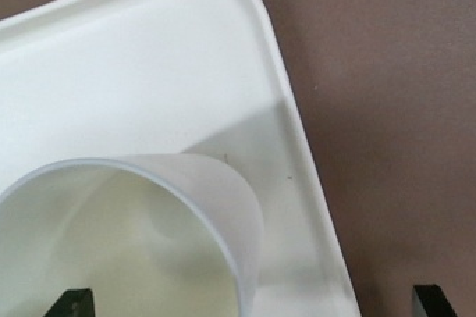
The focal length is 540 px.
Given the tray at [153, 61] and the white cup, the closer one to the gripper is the white cup.
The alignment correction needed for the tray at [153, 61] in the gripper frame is 42 mm to the left and 68 mm up.
